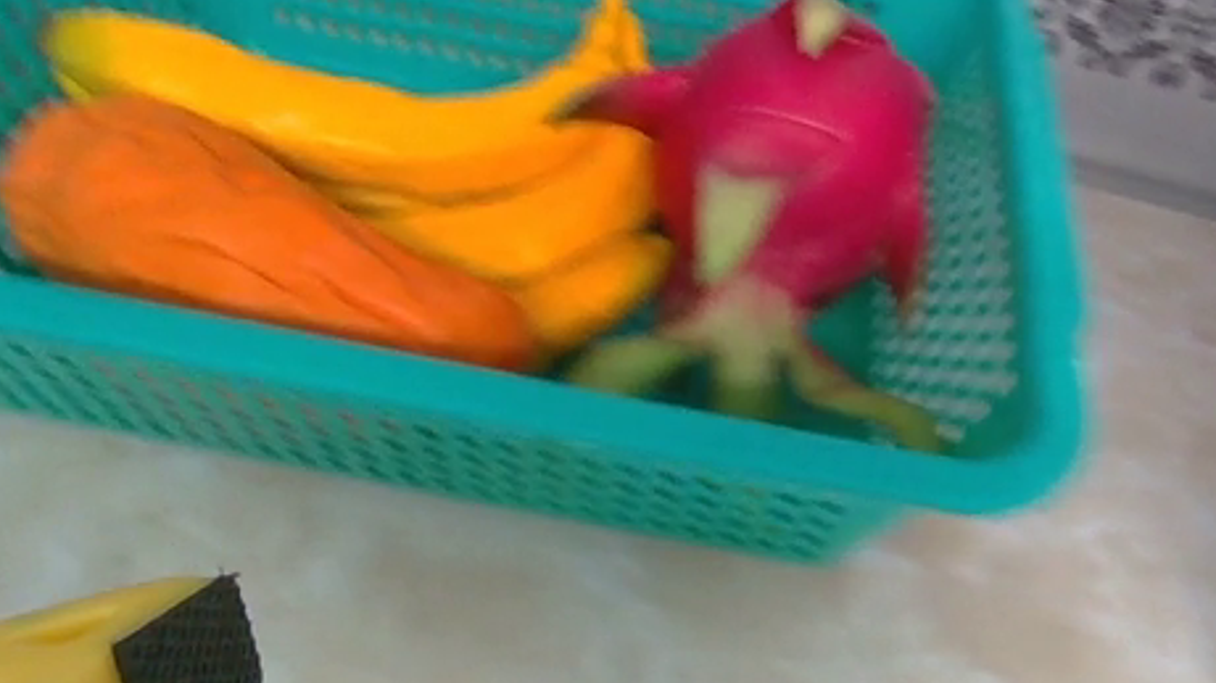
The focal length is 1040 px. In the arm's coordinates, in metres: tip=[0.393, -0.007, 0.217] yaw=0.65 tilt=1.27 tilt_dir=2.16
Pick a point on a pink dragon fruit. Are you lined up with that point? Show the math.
Pink dragon fruit: at (784, 175)
Going straight down, the gripper lands: below the picture
Gap right in the picture ≈ 0.030 m
Gap up in the picture ≈ 0.202 m
Picture right, in the arm's axes = (cos(yaw), sin(yaw)) = (cos(0.65), sin(0.65)) = (0.796, 0.605)
Picture up, in the arm's axes = (-sin(yaw), cos(yaw)) = (-0.605, 0.796)
Move = gap right × picture right + gap up × picture up = 0.030 × (0.796, 0.605) + 0.202 × (-0.605, 0.796) = (-0.098, 0.179) m
Goal = tip + move = (0.393, -0.007) + (-0.098, 0.179) = (0.295, 0.172) m
Distance to move = √((-0.098)² + 0.179²) = 0.204 m
Lined up (within 0.02 m)? 0.204 ≥ 0.02, so no
